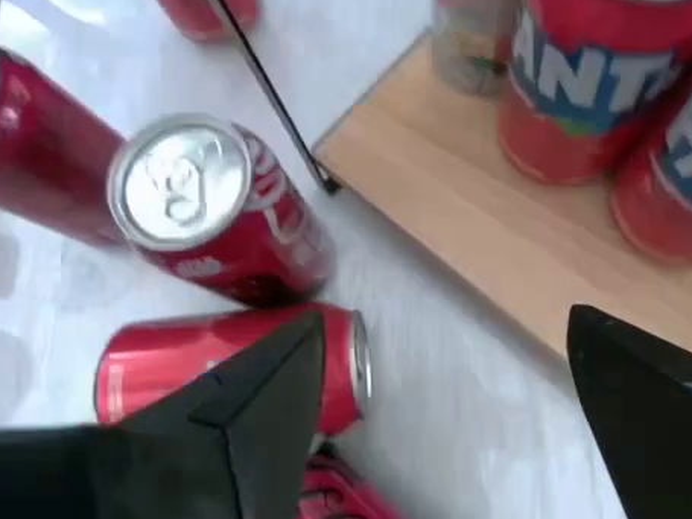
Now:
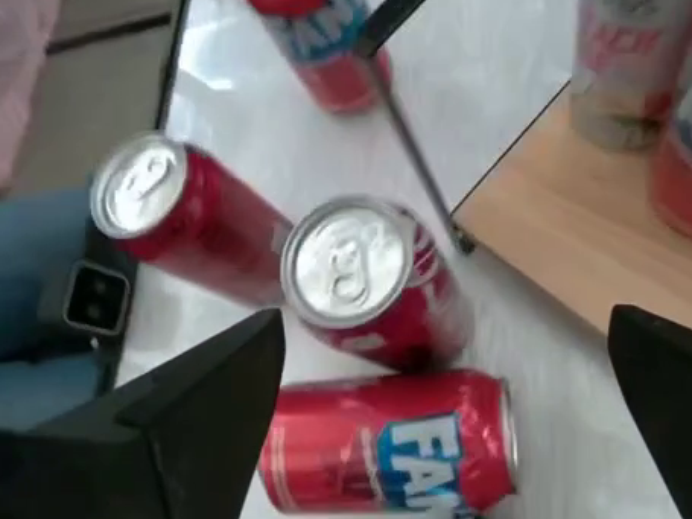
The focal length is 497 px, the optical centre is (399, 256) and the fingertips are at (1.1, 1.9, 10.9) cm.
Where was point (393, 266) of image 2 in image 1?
[231, 188]
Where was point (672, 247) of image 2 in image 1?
[515, 186]
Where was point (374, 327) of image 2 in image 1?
[210, 251]
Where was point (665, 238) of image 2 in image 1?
[509, 177]
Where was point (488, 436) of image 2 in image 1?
[337, 364]
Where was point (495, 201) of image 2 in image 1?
[358, 139]
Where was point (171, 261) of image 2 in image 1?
out of view
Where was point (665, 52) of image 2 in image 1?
out of view
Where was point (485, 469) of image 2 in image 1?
[333, 396]
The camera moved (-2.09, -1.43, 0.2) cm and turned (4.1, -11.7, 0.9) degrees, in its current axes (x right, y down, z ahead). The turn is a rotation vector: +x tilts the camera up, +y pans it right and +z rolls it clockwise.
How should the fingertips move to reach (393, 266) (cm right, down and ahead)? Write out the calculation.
Match in image 1: (231, 188)
Lens distortion: small
With the camera's turn undone = (231, 188) rotated by (-4.1, 11.7, -0.9) degrees = (338, 228)
Disparity in x = 338 - 393 = -55 px
Pixels from centre = 338 - 399 = -61 px
Depth = (focal length * move right - pixels from centre * move ahead) / disparity = (497 * (-2.09) - (-61) * 0.2) / (-55) = (-1038.73 - (-12.2)) / (-55) = -1026.53 / (-55) = 18.7 cm
Right of the camera = (x - centre x) * depth / focal length = (393 - 399) * 18.7 / 497 = -0.2 cm
Down from the camera = (y - centre y) * depth / focal length = (266 - 256) * 18.7 / 497 = 0.4 cm
From the fingertips = (right, down, depth) - fingertips = (-0.2, 0.4, 18.7) - (1.1, 1.9, 10.9) = (-1.3, -1.5, 7.8) cm
Between the fingers? no
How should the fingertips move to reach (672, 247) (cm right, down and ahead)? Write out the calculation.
Match in image 1: (515, 186)
Lens distortion: small
With the camera's turn undone = (515, 186) rotated by (-4.1, 11.7, -0.9) degrees = (627, 216)
Disparity in x = 627 - 672 = -45 px
Pixels from centre = 627 - 399 = 228 px
Depth = (focal length * move right - pixels from centre * move ahead) / disparity = (497 * (-2.09) - 228 * 0.2) / (-45) = (-1038.73 - 45.6) / (-45) = -1084.33 / (-45) = 24.1 cm
Right of the camera: about 13.4 cm
Down from the camera: about -0.4 cm
From the fingertips = (right, down, depth) - fingertips = (13.4, -0.4, 24.1) - (1.1, 1.9, 10.9) = (12.3, -2.3, 13.2) cm
Between the fingers? no
